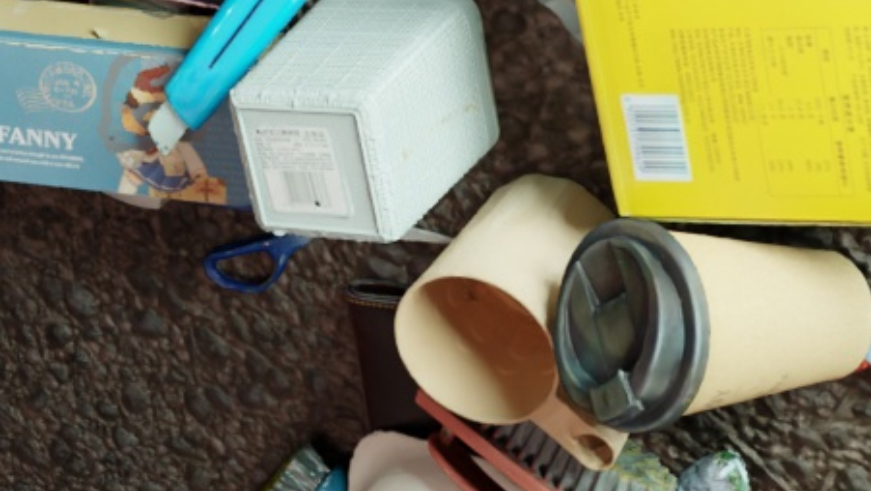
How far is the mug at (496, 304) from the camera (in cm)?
86.2
